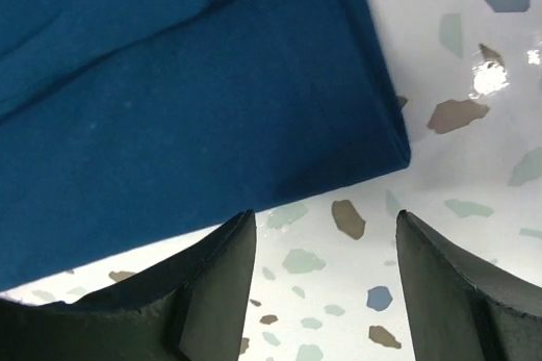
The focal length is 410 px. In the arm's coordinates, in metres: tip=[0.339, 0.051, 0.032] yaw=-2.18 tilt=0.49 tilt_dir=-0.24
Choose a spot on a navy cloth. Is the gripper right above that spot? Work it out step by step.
Navy cloth: at (187, 73)
Where the gripper would land: (335, 194)
Gap right in the image ≈ -0.056 m
Gap up in the image ≈ 0.049 m
Image right, in the arm's axes = (cos(yaw), sin(yaw)) = (cos(-2.18), sin(-2.18)) = (-0.572, -0.820)
Image up, in the arm's axes = (-sin(yaw), cos(yaw)) = (0.820, -0.572)
Move = gap right * image right + gap up * image up = -0.056 * (-0.572, -0.820) + 0.049 * (0.820, -0.572) = (0.072, 0.018) m
Goal = tip + move = (0.339, 0.051) + (0.072, 0.018) = (0.411, 0.069) m
Length of the move = sqrt(0.072^2 + 0.018^2) = 0.074 m
Lined up (within 0.02 m)? 0.074 >= 0.02, so no
